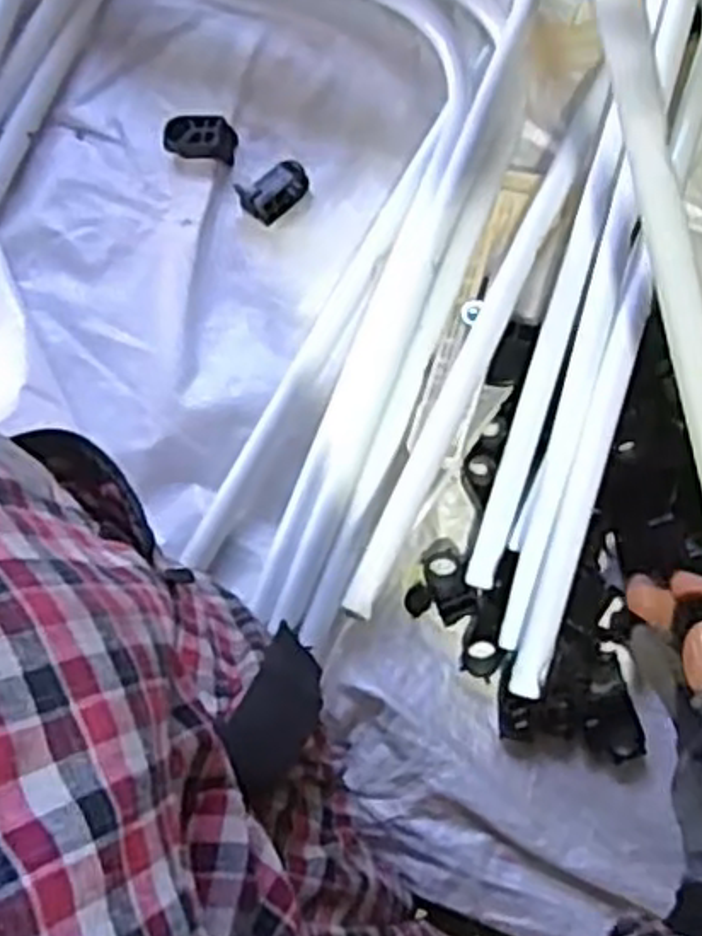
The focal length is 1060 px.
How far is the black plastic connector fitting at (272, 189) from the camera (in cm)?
65.7
